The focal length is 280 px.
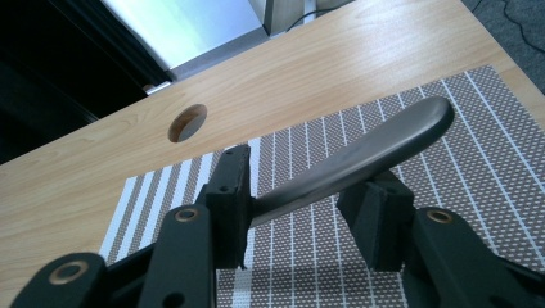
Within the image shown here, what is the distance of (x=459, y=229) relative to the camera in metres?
0.066

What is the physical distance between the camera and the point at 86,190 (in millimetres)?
302

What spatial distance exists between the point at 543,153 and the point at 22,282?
39.6 centimetres

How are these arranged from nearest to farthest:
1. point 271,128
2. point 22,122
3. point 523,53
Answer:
point 271,128 → point 523,53 → point 22,122

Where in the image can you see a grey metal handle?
(359, 157)

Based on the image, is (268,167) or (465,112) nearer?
(465,112)

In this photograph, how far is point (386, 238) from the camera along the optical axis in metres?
0.078

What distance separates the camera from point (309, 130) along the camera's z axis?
19.8cm

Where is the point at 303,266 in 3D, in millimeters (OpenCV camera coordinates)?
(17, 58, 145)

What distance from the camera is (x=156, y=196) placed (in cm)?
23.7

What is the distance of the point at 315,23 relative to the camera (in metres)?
0.274

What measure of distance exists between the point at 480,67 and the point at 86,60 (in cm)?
144.7

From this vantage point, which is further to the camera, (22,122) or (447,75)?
(22,122)

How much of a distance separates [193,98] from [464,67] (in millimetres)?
246

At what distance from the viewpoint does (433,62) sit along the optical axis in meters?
0.180

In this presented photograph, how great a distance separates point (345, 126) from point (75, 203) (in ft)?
0.960

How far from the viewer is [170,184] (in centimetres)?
23.8

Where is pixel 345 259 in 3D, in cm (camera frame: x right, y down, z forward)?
(3.6, 5.2, 13.7)
